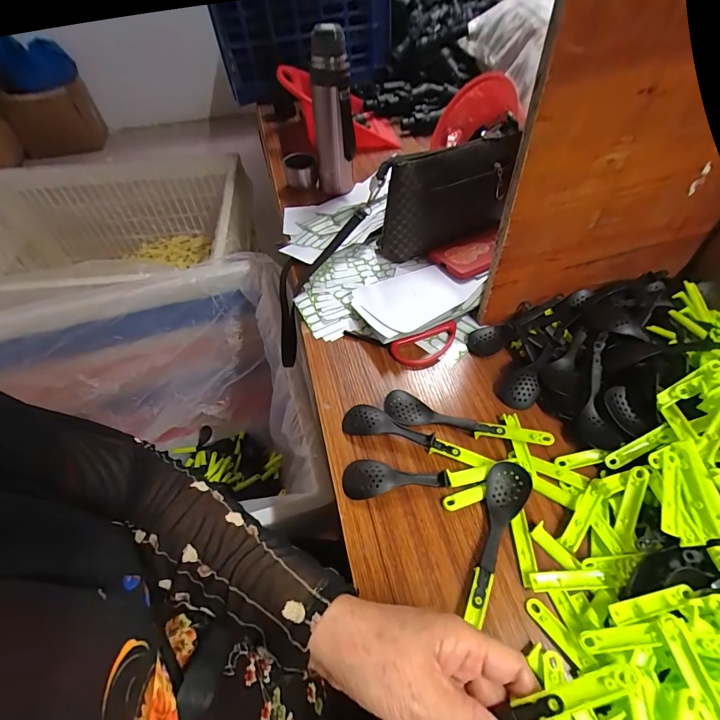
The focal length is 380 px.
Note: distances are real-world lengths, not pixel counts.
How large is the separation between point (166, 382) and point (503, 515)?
0.921 metres

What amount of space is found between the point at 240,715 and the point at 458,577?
201 mm

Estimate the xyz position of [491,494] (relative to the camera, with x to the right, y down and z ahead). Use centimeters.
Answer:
(12.9, 13.2, 37.4)

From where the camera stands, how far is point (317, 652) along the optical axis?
0.238m

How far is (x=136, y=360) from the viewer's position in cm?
95.6

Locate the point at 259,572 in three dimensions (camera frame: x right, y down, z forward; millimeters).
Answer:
(-71, 150, 271)

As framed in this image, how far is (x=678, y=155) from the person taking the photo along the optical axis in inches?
15.85

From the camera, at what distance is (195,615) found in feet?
1.043

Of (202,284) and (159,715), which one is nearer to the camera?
(159,715)

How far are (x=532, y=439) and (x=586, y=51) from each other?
0.339 meters

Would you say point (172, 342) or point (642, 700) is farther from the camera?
point (172, 342)

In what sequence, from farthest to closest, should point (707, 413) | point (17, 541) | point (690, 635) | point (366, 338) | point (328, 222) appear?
point (328, 222), point (366, 338), point (707, 413), point (690, 635), point (17, 541)

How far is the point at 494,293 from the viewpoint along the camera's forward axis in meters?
0.480

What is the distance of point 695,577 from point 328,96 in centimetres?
76.1

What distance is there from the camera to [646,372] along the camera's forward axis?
414 mm

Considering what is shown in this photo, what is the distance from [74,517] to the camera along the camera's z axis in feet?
0.704

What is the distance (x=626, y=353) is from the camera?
0.438m

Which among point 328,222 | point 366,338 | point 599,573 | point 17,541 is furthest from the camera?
point 328,222

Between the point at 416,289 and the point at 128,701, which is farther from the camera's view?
the point at 416,289

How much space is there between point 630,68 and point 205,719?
61.3 centimetres

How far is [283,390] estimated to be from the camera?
75.4 centimetres

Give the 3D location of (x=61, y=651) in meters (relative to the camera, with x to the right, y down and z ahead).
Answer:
(-0.136, 0.132, 0.173)

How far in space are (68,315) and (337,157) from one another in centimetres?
73.0
